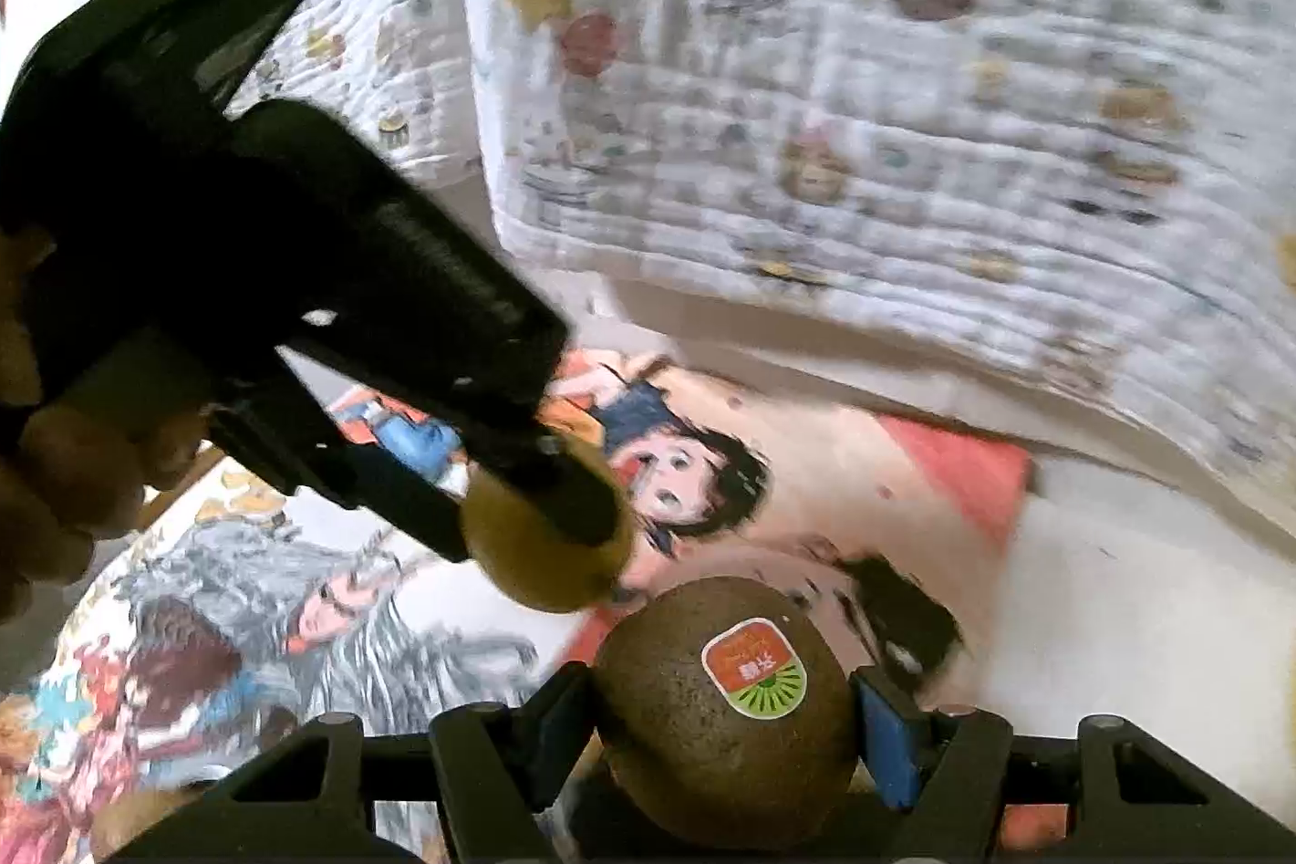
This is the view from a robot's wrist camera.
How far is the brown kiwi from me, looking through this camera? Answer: I'd estimate 118 millimeters.
